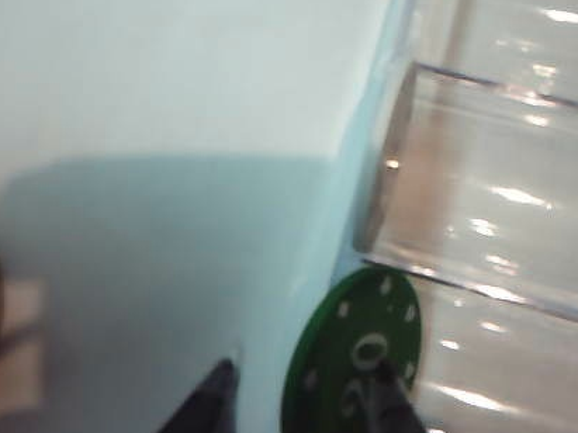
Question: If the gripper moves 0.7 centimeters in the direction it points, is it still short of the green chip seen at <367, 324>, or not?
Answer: yes

